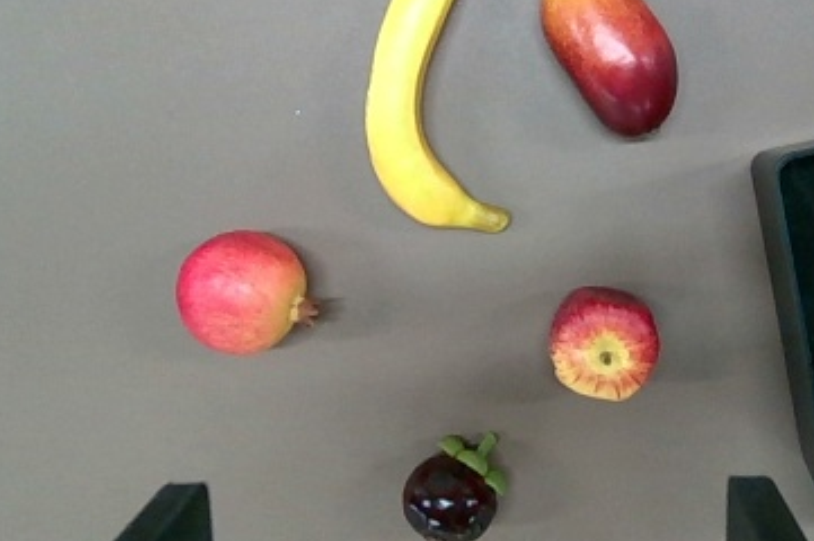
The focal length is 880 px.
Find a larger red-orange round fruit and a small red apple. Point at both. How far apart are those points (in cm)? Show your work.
Larger red-orange round fruit: pixel (242, 291), depth ≈ 52.7 cm
Small red apple: pixel (603, 341), depth ≈ 52.5 cm
Difference in the image plane ≈ 21.9 cm
Depth difference = 52.7 − 52.5 = 0.2 cm
Distance = √(difference in the image plane² + depth difference²) = √(21.9² + 0.2²) = 21.9 cm
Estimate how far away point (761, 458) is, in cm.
59.6
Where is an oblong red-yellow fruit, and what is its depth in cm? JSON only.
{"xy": [612, 39], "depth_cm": 51.2}
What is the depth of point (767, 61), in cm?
56.7
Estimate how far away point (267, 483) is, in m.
0.61
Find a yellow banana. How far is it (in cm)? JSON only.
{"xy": [407, 82], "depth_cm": 54.0}
